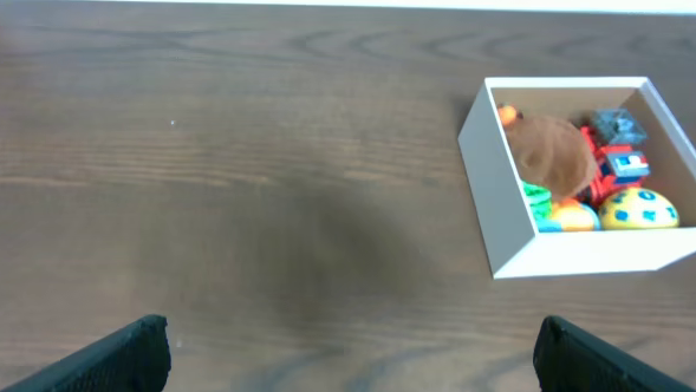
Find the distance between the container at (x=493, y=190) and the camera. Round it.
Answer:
15 inches or so.
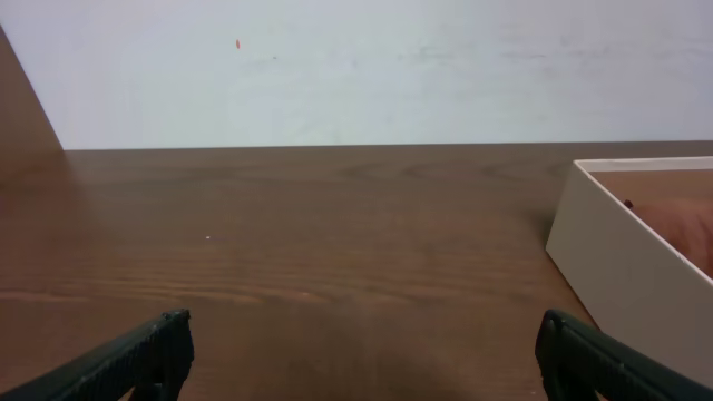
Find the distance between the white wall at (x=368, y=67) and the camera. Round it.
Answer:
21 inches or so.
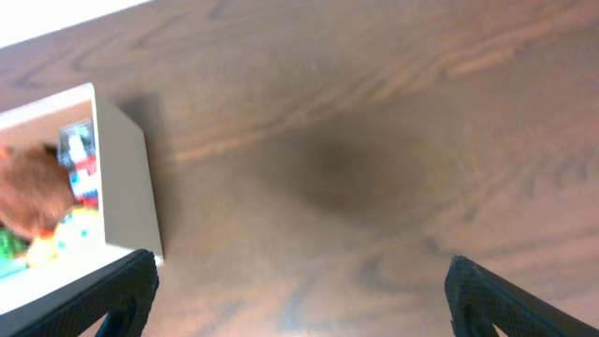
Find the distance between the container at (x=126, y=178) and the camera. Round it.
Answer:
13 inches or so.
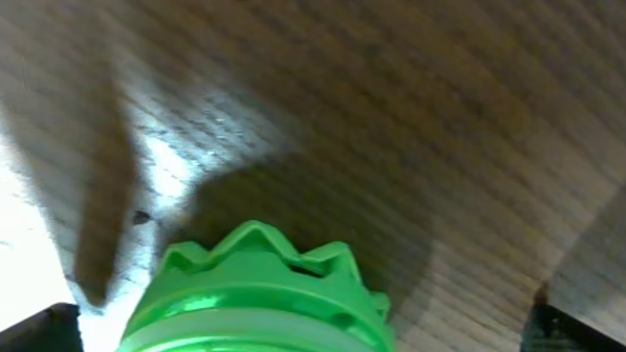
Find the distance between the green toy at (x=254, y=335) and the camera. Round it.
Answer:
3 inches or so.
